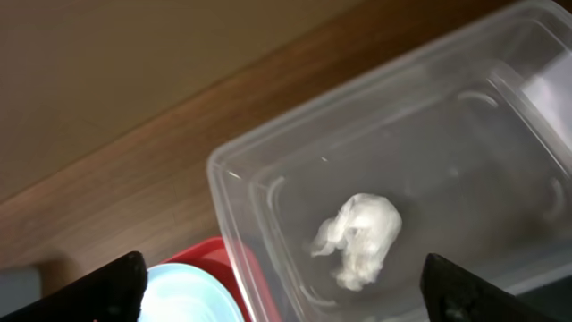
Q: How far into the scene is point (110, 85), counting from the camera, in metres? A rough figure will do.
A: I'd estimate 0.34 metres.
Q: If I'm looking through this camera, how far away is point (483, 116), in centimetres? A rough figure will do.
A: Looks like 31 centimetres.
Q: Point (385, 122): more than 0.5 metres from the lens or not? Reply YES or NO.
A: NO
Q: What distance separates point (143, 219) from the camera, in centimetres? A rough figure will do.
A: Roughly 38 centimetres from the viewpoint.
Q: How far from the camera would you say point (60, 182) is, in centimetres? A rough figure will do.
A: Point (60, 182) sits about 43 centimetres away.
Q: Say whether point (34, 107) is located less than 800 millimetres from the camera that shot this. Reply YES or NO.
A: YES
